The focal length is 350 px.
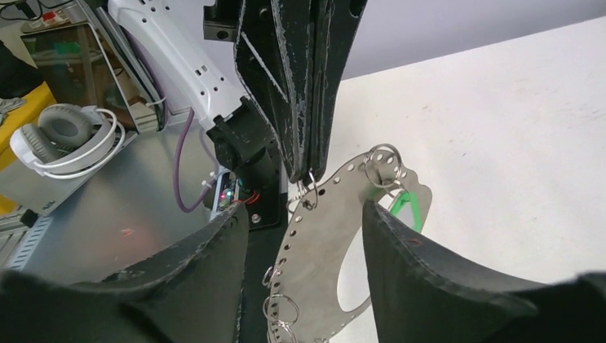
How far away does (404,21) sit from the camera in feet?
2.46

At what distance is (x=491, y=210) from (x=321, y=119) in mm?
382

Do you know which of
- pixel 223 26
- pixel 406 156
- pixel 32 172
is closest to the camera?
pixel 223 26

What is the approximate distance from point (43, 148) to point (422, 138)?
2.421 ft

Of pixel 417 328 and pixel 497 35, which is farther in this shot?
pixel 497 35

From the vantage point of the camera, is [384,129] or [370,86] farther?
[370,86]

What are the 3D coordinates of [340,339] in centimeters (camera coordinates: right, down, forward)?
(4.0, 17.8, 37.5)

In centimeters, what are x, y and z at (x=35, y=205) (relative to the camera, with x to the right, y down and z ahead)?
(-51.7, 6.6, 68.3)

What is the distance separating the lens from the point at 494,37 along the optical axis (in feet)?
2.55

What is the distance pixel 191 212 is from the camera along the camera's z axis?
586mm

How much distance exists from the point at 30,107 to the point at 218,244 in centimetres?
290.0

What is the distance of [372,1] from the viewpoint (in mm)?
713

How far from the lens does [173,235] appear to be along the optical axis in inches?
21.96

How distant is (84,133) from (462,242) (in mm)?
772

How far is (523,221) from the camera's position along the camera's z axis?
1.382 ft

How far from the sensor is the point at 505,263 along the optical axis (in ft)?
1.28

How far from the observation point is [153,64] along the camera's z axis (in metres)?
0.78

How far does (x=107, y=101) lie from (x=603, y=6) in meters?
1.10

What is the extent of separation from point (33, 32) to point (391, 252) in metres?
1.02

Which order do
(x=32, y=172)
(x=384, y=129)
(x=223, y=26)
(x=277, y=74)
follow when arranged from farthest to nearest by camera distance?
(x=32, y=172) → (x=384, y=129) → (x=223, y=26) → (x=277, y=74)

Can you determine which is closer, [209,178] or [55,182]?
[209,178]

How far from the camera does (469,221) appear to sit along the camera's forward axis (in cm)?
44.0

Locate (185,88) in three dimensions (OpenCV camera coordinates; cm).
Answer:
(-14.9, -10.6, 44.8)
